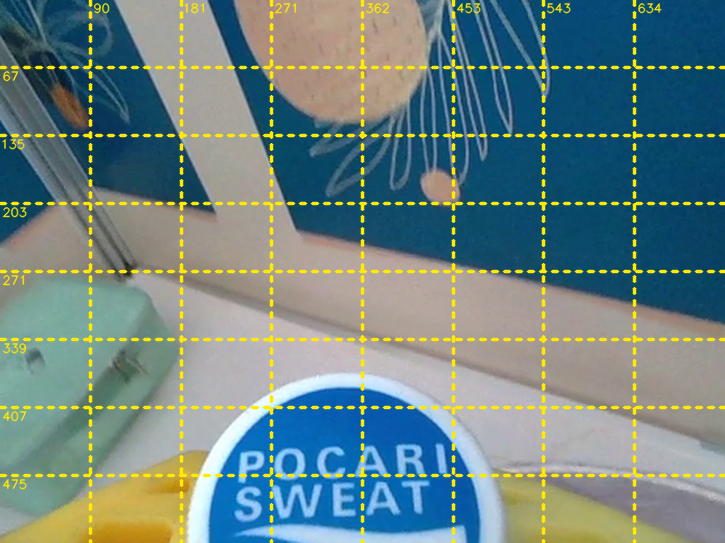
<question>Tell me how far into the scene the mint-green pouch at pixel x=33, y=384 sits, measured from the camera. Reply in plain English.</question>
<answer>The mint-green pouch at pixel x=33, y=384 sits about 644 millimeters away.</answer>
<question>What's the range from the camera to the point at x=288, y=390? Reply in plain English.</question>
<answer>71 millimeters from the camera.</answer>
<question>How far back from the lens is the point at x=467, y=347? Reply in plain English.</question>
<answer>It's 646 millimeters away.</answer>
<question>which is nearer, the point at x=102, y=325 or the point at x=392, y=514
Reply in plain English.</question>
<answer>The point at x=392, y=514 is closest.</answer>
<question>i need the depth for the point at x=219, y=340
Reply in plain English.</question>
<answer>758 millimeters from the camera.</answer>
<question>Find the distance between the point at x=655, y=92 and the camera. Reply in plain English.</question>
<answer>369 millimeters from the camera.</answer>
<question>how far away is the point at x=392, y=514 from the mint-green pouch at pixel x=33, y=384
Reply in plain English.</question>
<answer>Roughly 690 millimeters.</answer>
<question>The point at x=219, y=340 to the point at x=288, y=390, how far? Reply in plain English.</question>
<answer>Approximately 711 millimeters.</answer>
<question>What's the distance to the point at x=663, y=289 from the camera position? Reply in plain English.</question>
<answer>About 465 millimeters.</answer>
